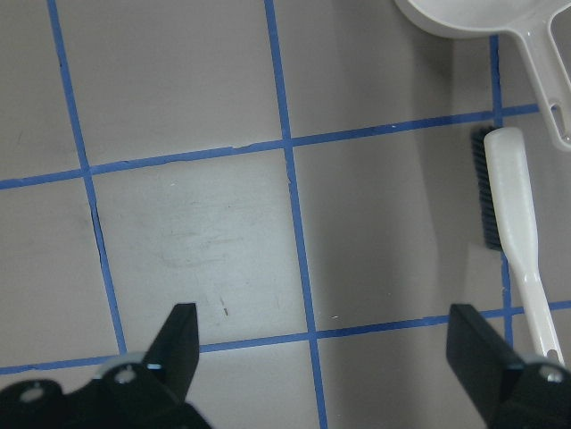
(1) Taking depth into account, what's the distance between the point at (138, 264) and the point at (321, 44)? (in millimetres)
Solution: 332 mm
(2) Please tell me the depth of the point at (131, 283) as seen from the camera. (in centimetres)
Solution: 50.7 cm
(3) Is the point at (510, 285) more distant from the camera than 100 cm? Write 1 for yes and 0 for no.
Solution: 0
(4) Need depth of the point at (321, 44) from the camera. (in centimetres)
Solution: 46.0 cm
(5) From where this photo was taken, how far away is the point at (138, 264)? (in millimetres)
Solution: 503 mm
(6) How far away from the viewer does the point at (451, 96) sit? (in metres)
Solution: 0.466 m
